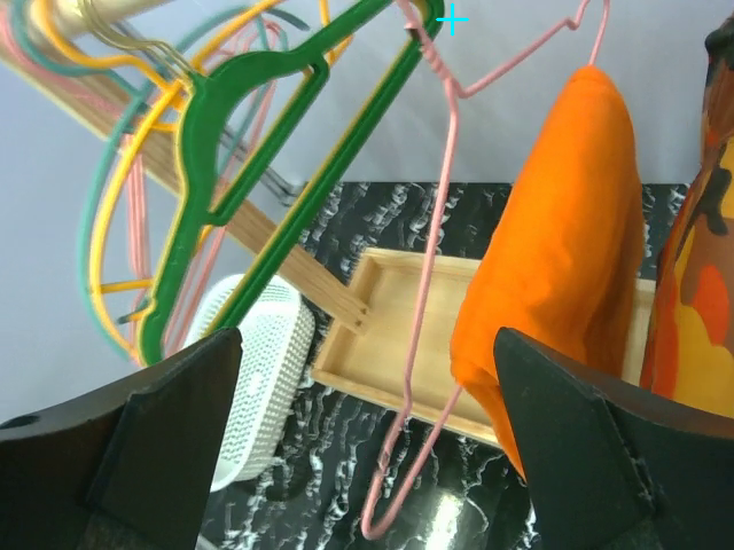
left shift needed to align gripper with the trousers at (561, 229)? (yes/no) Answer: No.
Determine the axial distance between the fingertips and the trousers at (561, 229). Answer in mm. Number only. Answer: 131
